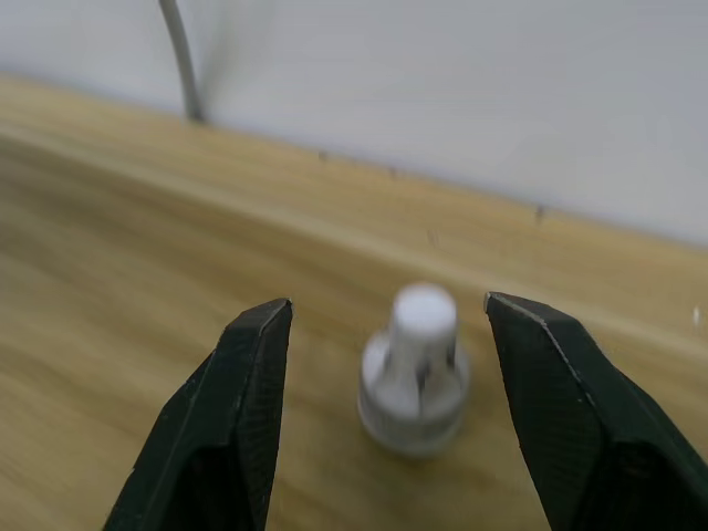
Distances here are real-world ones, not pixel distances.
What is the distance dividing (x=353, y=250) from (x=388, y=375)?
0.073m

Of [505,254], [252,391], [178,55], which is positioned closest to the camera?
[252,391]

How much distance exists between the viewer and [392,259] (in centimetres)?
15.8

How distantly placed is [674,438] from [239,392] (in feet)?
0.204

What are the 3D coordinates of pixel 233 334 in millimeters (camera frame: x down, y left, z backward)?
(12, 22, -76)

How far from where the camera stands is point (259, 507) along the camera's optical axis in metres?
0.067

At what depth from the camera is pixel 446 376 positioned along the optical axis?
95 mm

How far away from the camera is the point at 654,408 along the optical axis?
0.062 metres

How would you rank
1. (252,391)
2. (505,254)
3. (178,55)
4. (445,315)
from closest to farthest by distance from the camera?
(252,391)
(445,315)
(505,254)
(178,55)

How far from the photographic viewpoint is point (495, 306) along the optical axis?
0.316 feet

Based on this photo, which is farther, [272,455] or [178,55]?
[178,55]

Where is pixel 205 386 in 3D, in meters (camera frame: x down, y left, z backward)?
(0.018, 0.023, -0.065)

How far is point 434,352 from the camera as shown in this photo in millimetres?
90

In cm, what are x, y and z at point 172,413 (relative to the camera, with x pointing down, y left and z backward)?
(2.1, 2.7, -6.3)

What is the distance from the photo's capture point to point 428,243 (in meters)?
0.167

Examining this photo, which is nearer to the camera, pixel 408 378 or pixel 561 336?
pixel 561 336

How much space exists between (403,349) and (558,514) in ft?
0.127

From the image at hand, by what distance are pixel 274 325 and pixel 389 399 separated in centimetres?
3.2

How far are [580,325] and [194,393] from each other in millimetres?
64

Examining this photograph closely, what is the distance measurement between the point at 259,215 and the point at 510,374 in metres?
0.123

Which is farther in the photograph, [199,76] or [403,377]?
[199,76]

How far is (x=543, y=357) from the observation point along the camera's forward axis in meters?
0.074

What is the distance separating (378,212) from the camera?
18.1 cm
